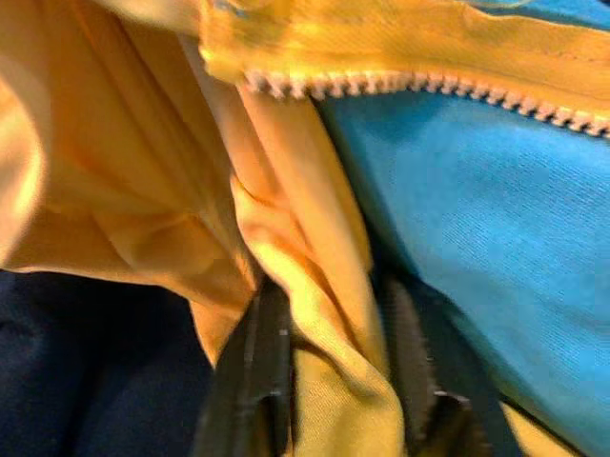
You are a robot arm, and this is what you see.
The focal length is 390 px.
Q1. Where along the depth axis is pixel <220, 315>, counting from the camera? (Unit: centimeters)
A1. Somewhere near 11.0 centimeters.

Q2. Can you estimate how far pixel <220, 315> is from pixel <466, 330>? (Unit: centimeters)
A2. 6.5 centimeters

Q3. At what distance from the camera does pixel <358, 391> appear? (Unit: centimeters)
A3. That's 7.6 centimeters.

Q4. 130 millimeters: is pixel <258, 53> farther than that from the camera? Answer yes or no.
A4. no

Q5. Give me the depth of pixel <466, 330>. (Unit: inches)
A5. Maybe 3.4 inches.

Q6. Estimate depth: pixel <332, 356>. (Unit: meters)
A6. Maybe 0.076 meters.

